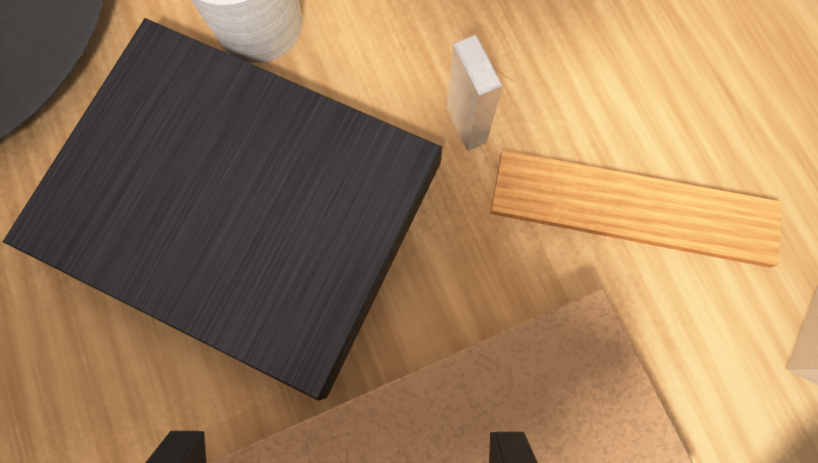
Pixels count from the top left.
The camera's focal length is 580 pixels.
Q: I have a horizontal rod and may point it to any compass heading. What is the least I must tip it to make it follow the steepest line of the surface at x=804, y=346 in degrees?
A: about 90 degrees
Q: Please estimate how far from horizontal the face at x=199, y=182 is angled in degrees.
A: about 0 degrees
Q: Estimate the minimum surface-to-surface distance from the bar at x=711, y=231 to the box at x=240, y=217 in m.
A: about 0.03 m
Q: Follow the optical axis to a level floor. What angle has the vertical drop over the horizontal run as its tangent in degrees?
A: about 77 degrees
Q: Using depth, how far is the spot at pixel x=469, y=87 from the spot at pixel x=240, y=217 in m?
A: about 0.11 m
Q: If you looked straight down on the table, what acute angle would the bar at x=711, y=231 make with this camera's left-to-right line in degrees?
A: about 12 degrees
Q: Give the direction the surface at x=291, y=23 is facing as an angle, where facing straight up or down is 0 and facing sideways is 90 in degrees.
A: about 88 degrees
